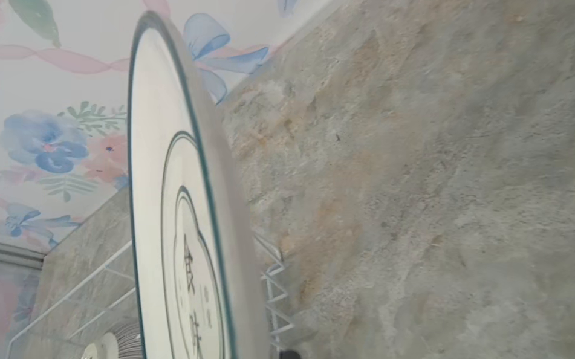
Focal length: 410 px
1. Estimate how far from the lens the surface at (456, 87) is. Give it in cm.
33.9 centimetres.
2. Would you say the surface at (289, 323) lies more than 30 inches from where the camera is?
No.
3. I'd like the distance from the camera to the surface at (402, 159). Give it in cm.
35.4 centimetres.
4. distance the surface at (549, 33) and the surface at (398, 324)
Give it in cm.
22.9 centimetres.
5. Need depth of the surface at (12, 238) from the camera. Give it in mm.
877 millimetres.
